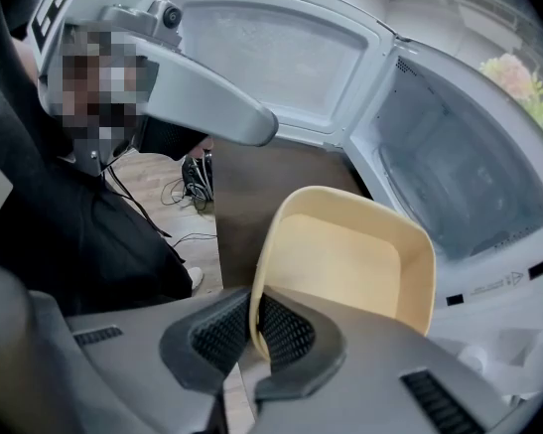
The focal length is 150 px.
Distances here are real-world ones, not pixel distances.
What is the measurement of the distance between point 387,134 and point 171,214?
119.2 cm

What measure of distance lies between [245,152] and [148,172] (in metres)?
1.319

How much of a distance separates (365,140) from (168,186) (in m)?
1.268

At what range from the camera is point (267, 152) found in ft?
0.831

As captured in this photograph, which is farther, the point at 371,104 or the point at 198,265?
the point at 198,265

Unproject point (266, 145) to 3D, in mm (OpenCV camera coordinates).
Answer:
(-8, -133, 262)

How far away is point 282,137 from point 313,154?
69 millimetres

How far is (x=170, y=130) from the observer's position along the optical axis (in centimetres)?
8.9

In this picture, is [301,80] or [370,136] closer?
[301,80]

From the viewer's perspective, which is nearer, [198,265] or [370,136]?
[370,136]

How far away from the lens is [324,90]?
7.97 inches

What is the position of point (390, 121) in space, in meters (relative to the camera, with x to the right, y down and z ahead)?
(0.260, -0.203, 0.245)

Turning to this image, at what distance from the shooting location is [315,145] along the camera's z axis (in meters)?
0.291

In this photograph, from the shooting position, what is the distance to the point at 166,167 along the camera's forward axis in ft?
3.595

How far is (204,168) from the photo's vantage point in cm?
76.7

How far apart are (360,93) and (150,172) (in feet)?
4.840

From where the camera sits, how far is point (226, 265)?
0.155 m

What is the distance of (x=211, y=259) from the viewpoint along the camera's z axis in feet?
2.867

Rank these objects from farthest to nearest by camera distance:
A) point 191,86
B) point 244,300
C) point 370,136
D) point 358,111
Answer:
point 370,136
point 358,111
point 244,300
point 191,86

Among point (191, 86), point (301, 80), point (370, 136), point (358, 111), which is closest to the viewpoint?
point (191, 86)

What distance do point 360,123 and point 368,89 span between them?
66 millimetres

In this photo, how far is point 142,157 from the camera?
108.9 centimetres

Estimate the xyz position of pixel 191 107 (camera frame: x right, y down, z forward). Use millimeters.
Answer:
(-40, -55, 59)
